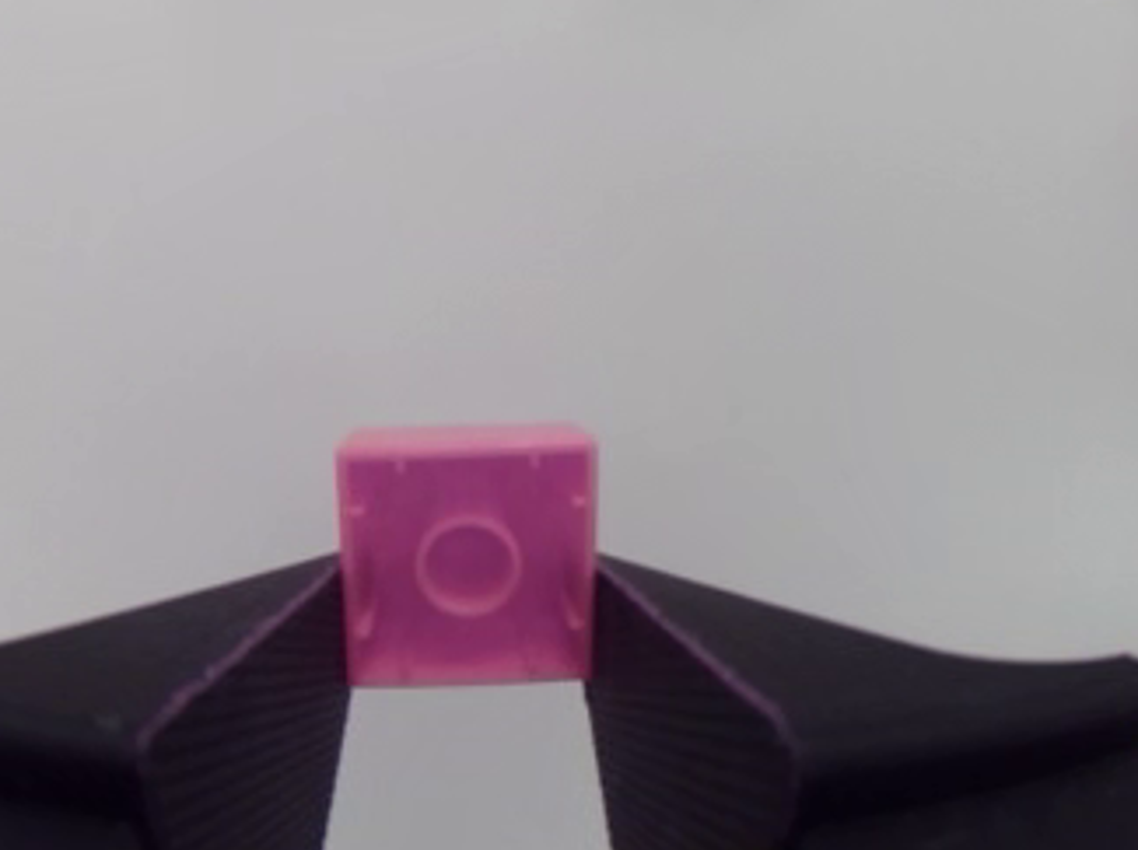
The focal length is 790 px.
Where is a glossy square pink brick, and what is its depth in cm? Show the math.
Position in the image: (470, 550)
Opposite edges: (342, 560), (594, 554)
Span in pixels = √((594 - 342)² + (560 - 554)²) = 252 px
Real span ≈ 3.1 cm
Distance = focal length × real span / span in pixels = 790 × 3.1 / 252 = 9.7 cm
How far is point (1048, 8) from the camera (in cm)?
15.0
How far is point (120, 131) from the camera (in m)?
0.152
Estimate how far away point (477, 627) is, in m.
0.094
